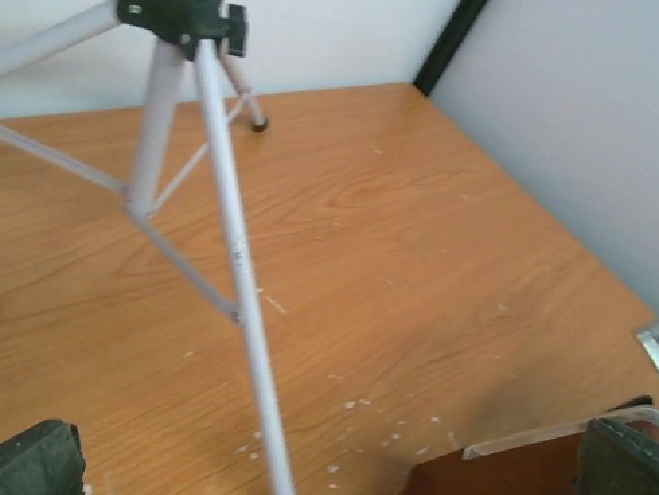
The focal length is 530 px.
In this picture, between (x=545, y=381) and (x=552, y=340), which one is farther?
(x=552, y=340)

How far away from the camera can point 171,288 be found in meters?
0.425

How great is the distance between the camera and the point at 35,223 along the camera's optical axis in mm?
414

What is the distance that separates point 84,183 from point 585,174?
2.173 ft

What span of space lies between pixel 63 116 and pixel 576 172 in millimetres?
673

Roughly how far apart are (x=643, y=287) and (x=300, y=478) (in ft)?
1.995

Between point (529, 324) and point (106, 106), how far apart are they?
509 millimetres

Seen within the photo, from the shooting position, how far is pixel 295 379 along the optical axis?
1.358 feet

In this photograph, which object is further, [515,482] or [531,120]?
[531,120]

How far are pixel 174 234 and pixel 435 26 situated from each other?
0.569m

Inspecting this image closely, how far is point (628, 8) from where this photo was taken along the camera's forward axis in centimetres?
68.1

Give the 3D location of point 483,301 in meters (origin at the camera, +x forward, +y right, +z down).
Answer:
(0.572, 0.167, 0.059)

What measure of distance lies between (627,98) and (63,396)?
739mm

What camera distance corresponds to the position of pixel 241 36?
0.297 m

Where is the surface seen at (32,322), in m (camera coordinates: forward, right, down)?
(0.360, -0.207, 0.052)

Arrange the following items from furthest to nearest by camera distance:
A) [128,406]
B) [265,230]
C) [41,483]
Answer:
[265,230]
[128,406]
[41,483]

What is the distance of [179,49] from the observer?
11.16 inches

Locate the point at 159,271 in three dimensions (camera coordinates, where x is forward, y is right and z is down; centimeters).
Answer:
(43.1, -14.0, 2.0)

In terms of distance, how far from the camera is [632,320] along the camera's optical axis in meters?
0.665

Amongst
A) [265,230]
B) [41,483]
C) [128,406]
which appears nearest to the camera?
[41,483]

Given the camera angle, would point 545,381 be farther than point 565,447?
Yes

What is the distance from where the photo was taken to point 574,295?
651mm

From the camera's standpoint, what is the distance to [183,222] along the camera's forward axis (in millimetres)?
477
